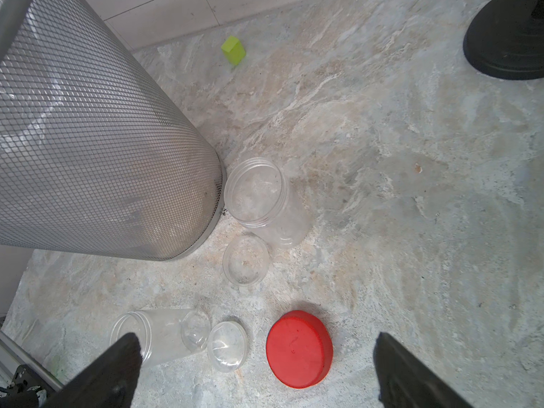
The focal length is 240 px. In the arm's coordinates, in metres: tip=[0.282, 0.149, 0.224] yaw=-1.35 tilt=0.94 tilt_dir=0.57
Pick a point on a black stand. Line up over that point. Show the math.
Black stand: at (539, 29)
Where the gripper would land: (332, 325)
Offset right in the picture: about 0.246 m
Offset up in the picture: about 0.271 m
Picture right, in the arm's axes = (cos(yaw), sin(yaw)) = (cos(-1.35), sin(-1.35)) = (0.219, -0.976)
Picture up, in the arm's axes = (-sin(yaw), cos(yaw)) = (0.976, 0.219)
Move = offset right * picture right + offset up * picture up = 0.246 * (0.219, -0.976) + 0.271 * (0.976, 0.219) = (0.318, -0.181) m
Target = tip + move = (0.282, 0.149) + (0.318, -0.181) = (0.600, -0.032) m
Length of the move = sqrt(0.318^2 + (-0.181)^2) = 0.366 m
Lined up already (within 0.02 m)? 0.366 >= 0.02, so no
